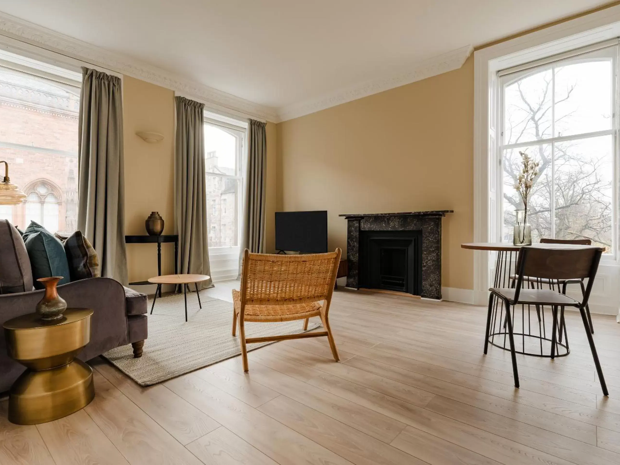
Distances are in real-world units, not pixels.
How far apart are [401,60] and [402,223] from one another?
2.01 m

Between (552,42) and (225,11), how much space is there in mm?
3279

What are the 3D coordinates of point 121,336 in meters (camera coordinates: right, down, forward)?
(-1.18, 0.65, 2.10)

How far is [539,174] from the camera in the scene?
3970 mm

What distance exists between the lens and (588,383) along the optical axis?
1.97 meters

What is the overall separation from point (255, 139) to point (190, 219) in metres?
1.90

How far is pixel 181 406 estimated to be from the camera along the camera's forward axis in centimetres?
165

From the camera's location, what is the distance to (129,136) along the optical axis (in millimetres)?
4202

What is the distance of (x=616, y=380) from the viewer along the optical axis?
6.64ft

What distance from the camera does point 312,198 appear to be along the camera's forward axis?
564 centimetres

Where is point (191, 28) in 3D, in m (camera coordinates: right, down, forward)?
(-1.22, -2.10, 3.48)

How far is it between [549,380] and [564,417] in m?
0.42

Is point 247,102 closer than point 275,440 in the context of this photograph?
No

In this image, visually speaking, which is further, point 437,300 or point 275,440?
point 437,300

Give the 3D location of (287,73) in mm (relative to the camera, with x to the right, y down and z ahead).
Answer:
(-306, -2137, 4616)

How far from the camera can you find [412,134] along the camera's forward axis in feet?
14.8

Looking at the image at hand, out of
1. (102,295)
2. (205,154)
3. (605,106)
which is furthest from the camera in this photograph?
(205,154)

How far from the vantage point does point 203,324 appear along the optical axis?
304 cm

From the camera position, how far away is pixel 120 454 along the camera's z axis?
129 cm

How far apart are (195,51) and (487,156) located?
11.6ft

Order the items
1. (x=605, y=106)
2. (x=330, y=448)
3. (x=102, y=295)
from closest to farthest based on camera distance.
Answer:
(x=330, y=448), (x=102, y=295), (x=605, y=106)

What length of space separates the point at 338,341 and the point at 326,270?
724 millimetres

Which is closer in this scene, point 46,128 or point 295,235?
point 46,128
